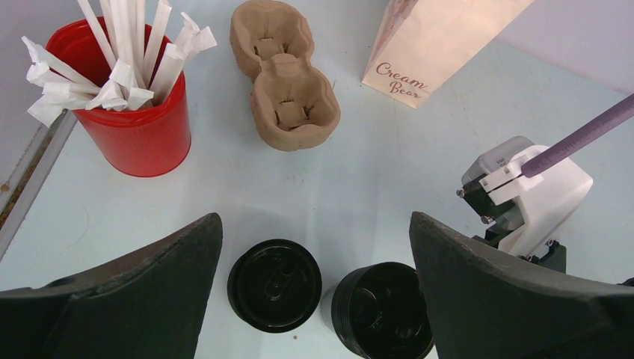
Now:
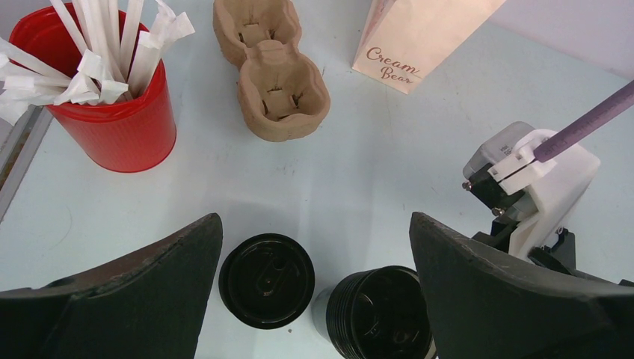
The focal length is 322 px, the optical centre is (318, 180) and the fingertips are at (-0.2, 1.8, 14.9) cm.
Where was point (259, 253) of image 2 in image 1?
[268, 258]
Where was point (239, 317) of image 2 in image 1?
[247, 321]
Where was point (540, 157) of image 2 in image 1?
[527, 172]
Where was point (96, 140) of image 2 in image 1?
[117, 144]
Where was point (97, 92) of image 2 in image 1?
[124, 98]
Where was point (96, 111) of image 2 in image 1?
[120, 116]
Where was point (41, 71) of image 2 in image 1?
[74, 78]
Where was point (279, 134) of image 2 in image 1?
[290, 143]
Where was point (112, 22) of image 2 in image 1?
[138, 35]
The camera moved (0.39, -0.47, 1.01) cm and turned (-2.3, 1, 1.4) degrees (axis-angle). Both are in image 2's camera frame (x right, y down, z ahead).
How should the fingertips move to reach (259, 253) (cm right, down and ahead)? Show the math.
Same point in image 1: (268, 258)
Lens distortion: small
With the camera's turn undone = (268, 258) rotated by (2.3, -1, -1.4) degrees = (264, 246)
Disparity in y = 246 - 253 = -7 px, too small to triangulate
Estimated depth: about 32.4 cm
Right of the camera = (x - centre x) * depth / focal length = (259 - 318) * 32.4 / 322 = -5.9 cm
Down from the camera = (y - centre y) * depth / focal length = (253 - 180) * 32.4 / 322 = 7.3 cm
Offset = (right, down, depth) - fingertips = (-5.9, 7.3, 32.4) - (-0.2, 1.8, 14.9) = (-5.7, 5.5, 17.5) cm
Between the fingers? no
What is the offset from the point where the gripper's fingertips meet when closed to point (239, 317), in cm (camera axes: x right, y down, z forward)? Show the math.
Same point in image 1: (247, 321)
Lens distortion: small
With the camera's turn undone = (247, 321) rotated by (2.3, -1, -1.4) degrees = (246, 308)
Disparity in y = 308 - 317 = -9 px, too small to triangulate
Estimated depth: about 29.3 cm
Right of the camera = (x - centre x) * depth / focal length = (239 - 318) * 29.3 / 322 = -7.2 cm
Down from the camera = (y - centre y) * depth / focal length = (317 - 180) * 29.3 / 322 = 12.5 cm
Offset = (right, down, depth) - fingertips = (-7.2, 12.5, 29.3) - (-0.2, 1.8, 14.9) = (-7.0, 10.7, 14.4) cm
Between the fingers? no
